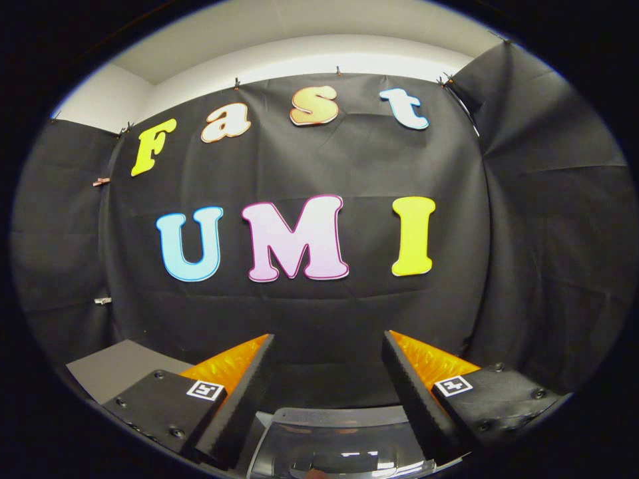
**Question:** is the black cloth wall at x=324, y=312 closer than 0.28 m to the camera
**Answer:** Nope

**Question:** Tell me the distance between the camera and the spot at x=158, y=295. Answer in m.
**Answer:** Around 0.53 m.

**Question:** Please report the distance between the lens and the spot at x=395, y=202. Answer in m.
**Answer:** 0.48 m.

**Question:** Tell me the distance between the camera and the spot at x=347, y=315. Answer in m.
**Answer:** 0.50 m, roughly.

